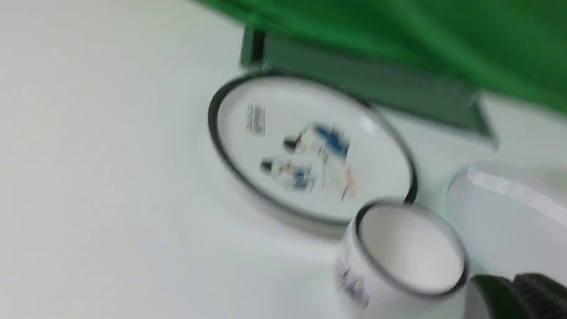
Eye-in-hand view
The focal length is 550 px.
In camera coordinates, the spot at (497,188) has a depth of 49.2 centimeters.
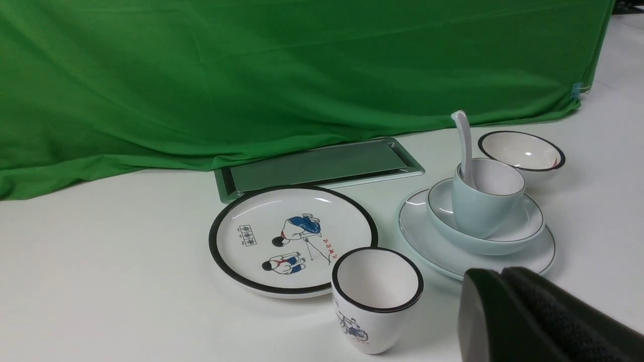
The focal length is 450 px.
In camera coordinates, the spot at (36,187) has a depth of 58.9 centimeters.
